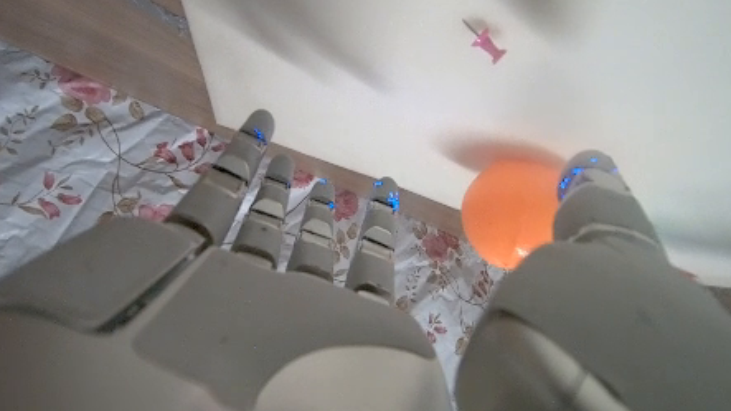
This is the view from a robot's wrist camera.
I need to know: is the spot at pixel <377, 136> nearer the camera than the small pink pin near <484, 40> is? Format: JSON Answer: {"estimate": false}
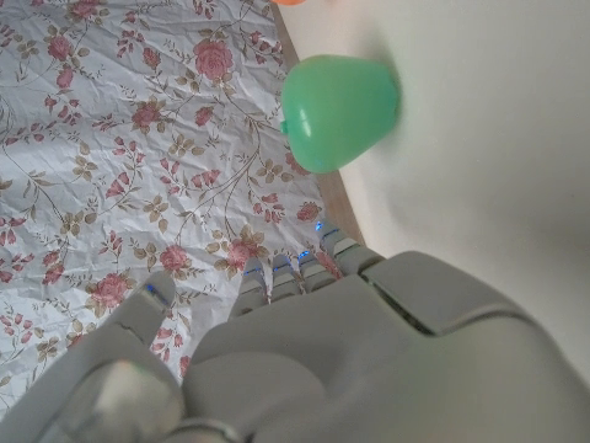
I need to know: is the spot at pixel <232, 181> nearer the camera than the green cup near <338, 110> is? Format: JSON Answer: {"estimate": false}
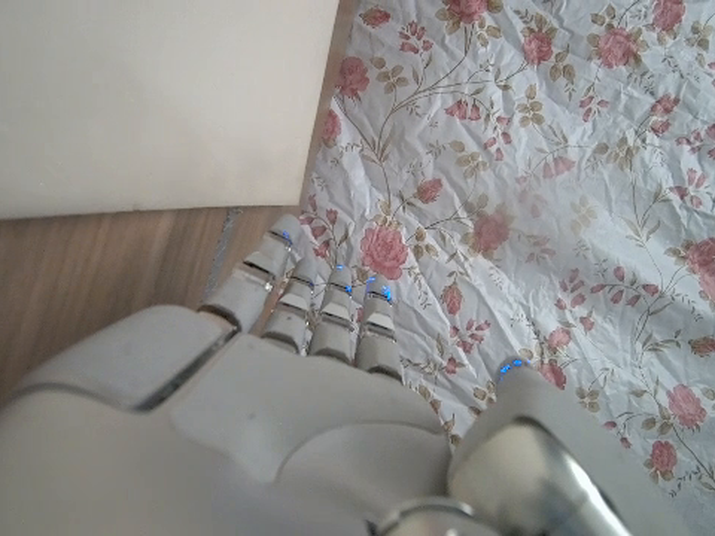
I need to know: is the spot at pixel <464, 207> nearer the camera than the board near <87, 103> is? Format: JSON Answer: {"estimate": false}
